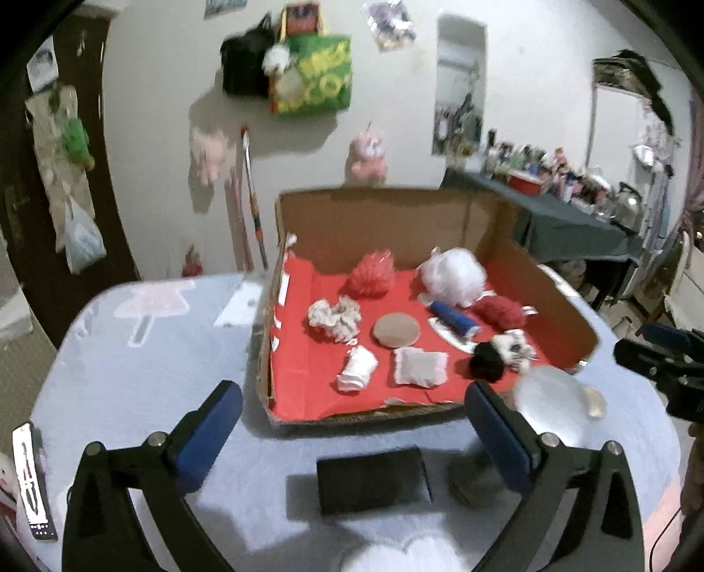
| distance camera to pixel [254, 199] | 1071 millimetres. |
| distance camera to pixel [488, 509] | 156 millimetres. |
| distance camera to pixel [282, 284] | 328 millimetres. |
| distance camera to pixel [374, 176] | 1157 millimetres. |
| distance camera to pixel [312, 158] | 1138 millimetres. |
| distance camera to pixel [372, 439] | 218 millimetres. |
